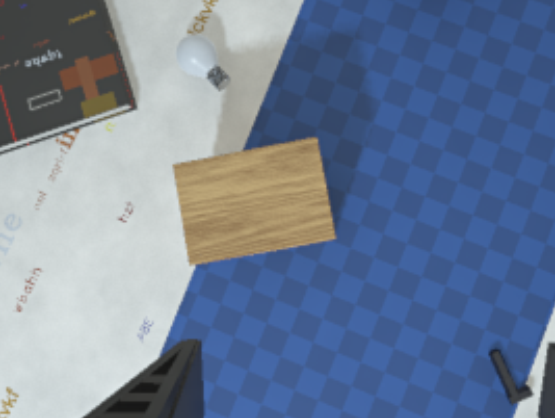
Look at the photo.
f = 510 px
Camera-to-hex key at <508, 379> range?
[a] 311mm
[b] 151mm
[c] 1312mm
[d] 639mm
a
Nearer to camera: the block at <254, 200>, or the bulb at <200, 59>?
[a] the bulb
[b] the block
b
Depth estimate for the spot at pixel <19, 42>, please.
[a] 709mm
[b] 81mm
[c] 344mm
[d] 167mm
c
I want to know how far the spot at pixel <86, 369> is from the camera.
[a] 347mm
[b] 762mm
a
What depth would a depth sensor at the camera report for the spot at pixel <235, 96>?
[a] 343mm
[b] 167mm
a
How far is the spot at pixel <69, 179> from the hex key at <508, 379>?
[a] 497mm
[b] 196mm
[c] 312mm
[d] 792mm
c
Check: the spot at pixel <348, 402> nearer than 150mm to camera?
[a] Yes
[b] No
b
How far from the spot at pixel <235, 96> is the block at <254, 200>?
[a] 160mm
[b] 111mm
b
